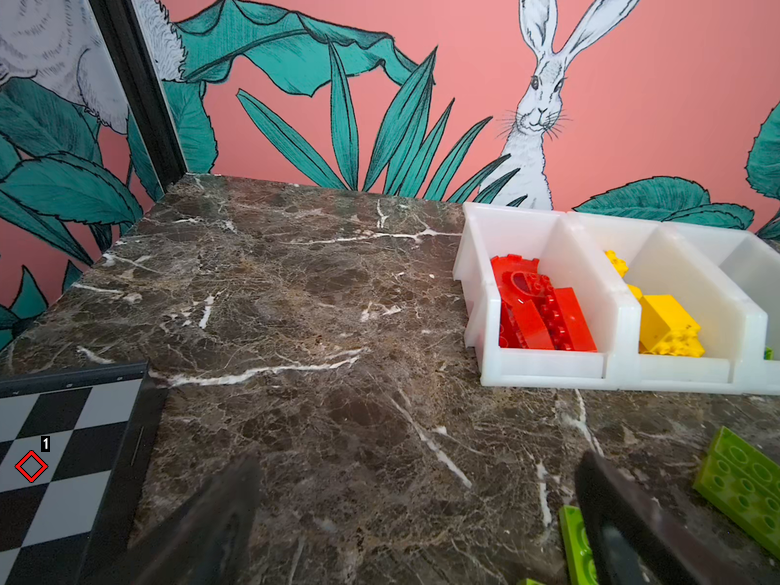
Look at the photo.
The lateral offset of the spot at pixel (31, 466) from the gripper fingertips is 8.2 inches to the left.
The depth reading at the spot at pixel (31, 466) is 7.1 inches.
